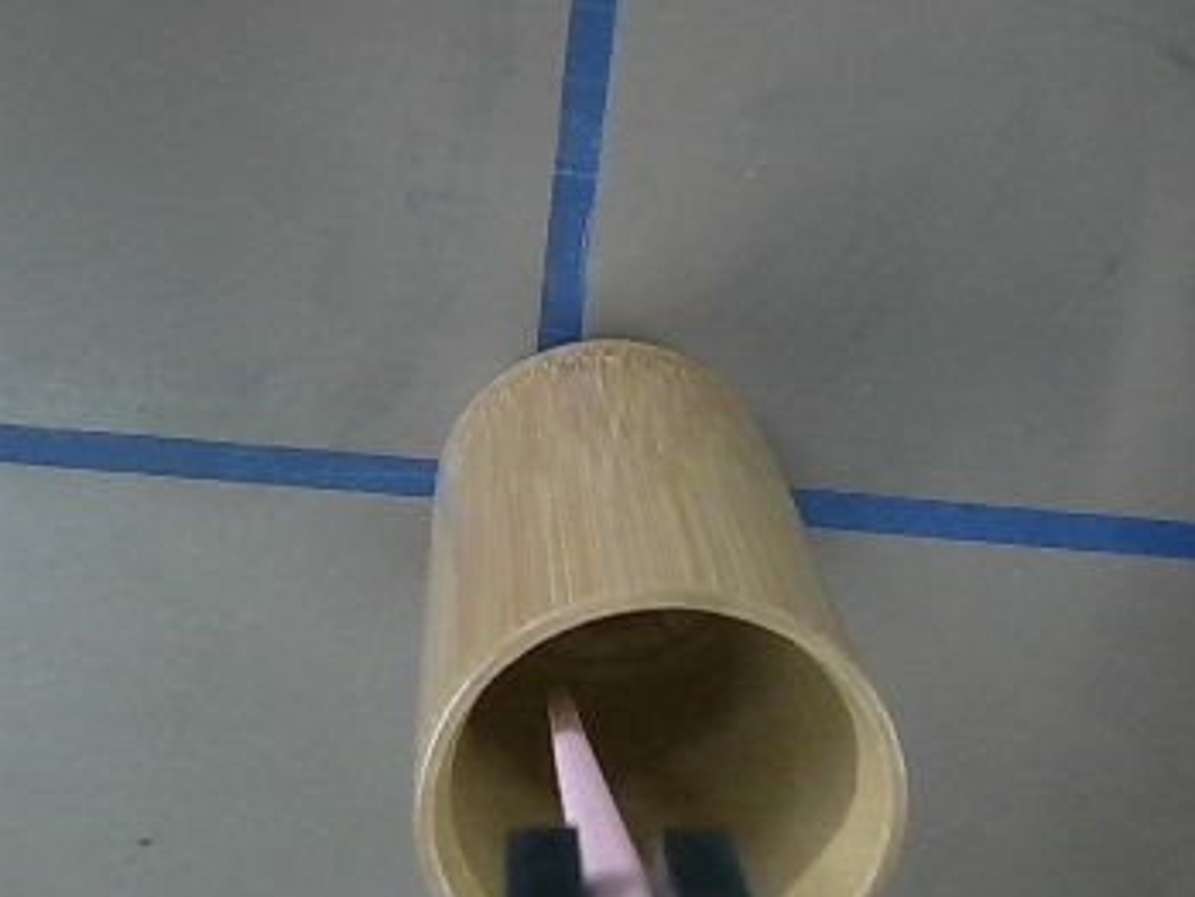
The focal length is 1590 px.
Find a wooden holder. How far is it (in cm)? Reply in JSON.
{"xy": [618, 535], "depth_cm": 27.0}
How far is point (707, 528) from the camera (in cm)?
27.4
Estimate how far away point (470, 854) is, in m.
0.274
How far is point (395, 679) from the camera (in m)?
0.397
